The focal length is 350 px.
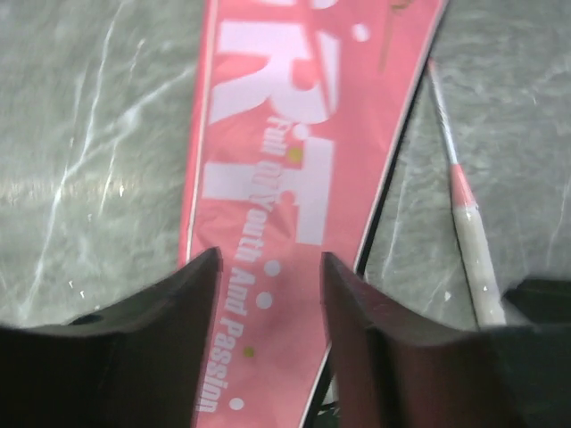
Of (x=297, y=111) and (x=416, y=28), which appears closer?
(x=297, y=111)

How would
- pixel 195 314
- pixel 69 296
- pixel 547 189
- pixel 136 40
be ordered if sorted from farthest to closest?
pixel 547 189, pixel 136 40, pixel 69 296, pixel 195 314

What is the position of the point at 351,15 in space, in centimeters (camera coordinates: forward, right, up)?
(30.6, 5.9, 17.8)

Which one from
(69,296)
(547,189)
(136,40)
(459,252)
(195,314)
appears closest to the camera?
(195,314)

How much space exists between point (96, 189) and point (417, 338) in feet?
0.863

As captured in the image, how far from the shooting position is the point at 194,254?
265 millimetres

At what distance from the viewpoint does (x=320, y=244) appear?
0.279 m

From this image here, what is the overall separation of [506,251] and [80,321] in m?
0.429

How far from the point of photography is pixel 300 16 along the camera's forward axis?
28.7 cm

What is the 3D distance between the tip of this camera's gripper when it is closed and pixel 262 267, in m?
0.113

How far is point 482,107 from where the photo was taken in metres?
0.389

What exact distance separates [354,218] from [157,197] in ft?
0.528

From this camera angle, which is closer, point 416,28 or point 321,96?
point 321,96

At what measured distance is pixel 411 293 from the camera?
34.6 centimetres

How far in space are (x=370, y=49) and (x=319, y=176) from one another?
133 millimetres

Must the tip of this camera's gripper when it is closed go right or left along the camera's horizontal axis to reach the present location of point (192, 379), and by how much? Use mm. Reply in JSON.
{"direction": "left", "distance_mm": 23}

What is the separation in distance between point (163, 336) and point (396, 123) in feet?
0.936

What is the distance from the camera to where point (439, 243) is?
0.360 m

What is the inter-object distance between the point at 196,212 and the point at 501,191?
337 millimetres

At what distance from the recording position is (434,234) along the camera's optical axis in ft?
1.177

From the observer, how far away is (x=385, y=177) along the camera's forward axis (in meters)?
0.321

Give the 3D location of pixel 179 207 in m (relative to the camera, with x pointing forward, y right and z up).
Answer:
(0.281, -0.084, 0.007)

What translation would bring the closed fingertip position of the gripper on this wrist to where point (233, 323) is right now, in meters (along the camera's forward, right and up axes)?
(0.106, -0.031, -0.061)

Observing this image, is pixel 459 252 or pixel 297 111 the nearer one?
pixel 297 111

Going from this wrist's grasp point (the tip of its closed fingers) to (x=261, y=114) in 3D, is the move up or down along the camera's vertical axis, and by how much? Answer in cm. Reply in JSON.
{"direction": "up", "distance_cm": 9.6}

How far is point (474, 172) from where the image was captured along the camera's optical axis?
0.380 metres

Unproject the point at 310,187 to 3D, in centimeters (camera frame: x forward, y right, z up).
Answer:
(27.4, 2.0, 2.2)
